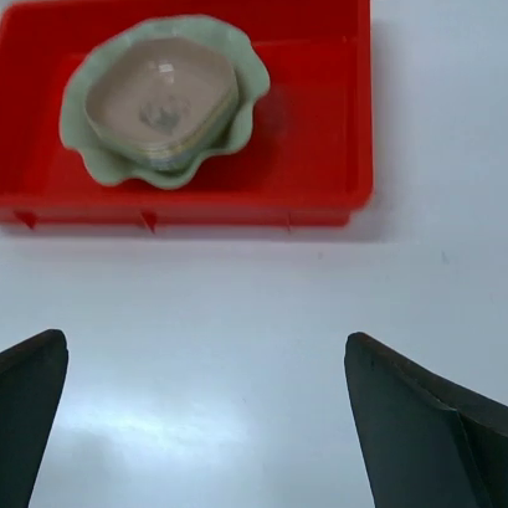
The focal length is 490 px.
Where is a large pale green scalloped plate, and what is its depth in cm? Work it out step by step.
Position in the image: (107, 167)
Endpoints: (81, 154), (251, 47)
Apparent span = √((251 − 81)² + (154 − 47)²) = 201 px
True span ≈ 21.2 cm
Depth = focal length × true span / apparent span = 490 × 21.2 / 201 = 51.7 cm
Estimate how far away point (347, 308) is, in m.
0.46
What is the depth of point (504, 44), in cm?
54.7
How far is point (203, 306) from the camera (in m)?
0.49
